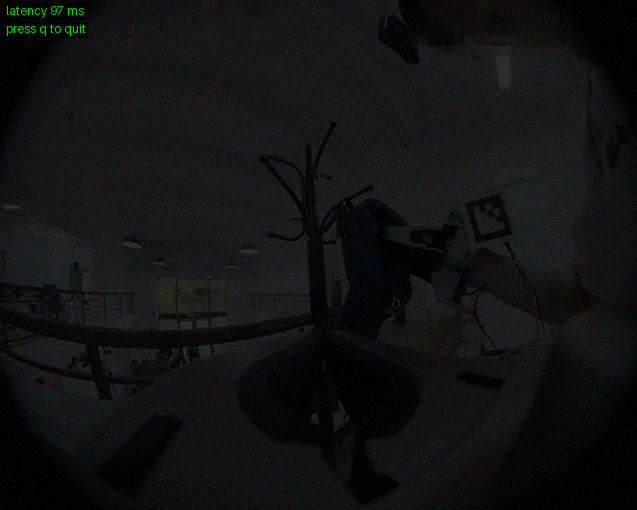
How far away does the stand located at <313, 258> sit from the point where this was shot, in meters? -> 0.40 meters
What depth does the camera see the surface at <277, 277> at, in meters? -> 5.48 meters
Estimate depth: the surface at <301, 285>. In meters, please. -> 4.47 meters
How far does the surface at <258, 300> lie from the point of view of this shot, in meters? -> 6.07 meters
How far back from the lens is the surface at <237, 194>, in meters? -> 3.47 meters
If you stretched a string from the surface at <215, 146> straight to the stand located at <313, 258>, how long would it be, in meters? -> 3.24 meters
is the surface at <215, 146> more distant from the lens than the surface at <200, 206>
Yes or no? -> no
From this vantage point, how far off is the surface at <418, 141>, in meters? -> 1.97 meters
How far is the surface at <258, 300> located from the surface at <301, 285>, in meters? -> 2.83 meters
